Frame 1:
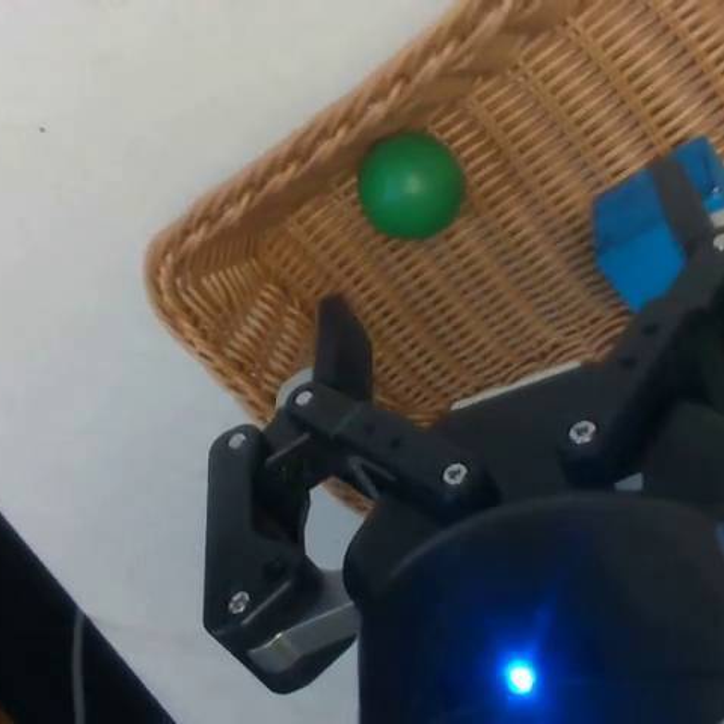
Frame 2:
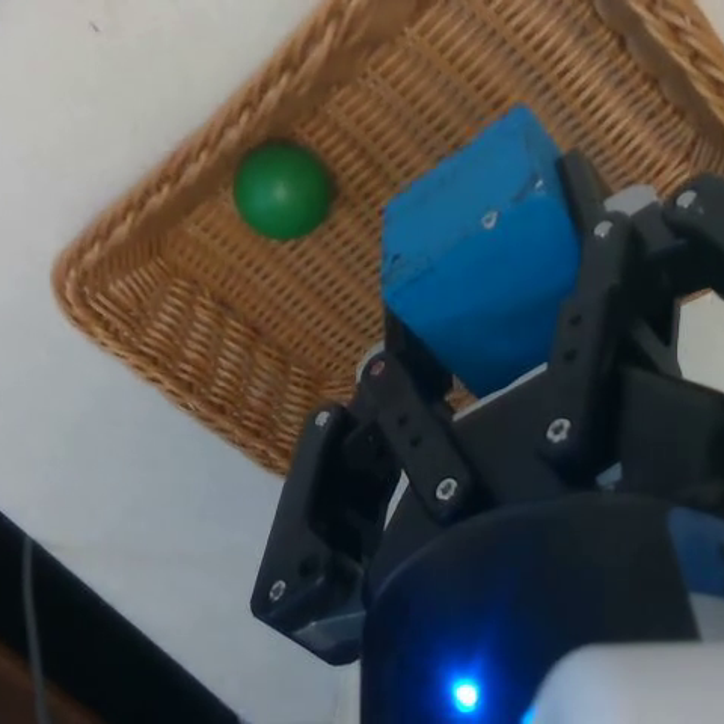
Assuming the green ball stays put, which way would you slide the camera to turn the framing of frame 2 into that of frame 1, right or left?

left

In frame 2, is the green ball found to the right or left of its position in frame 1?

left

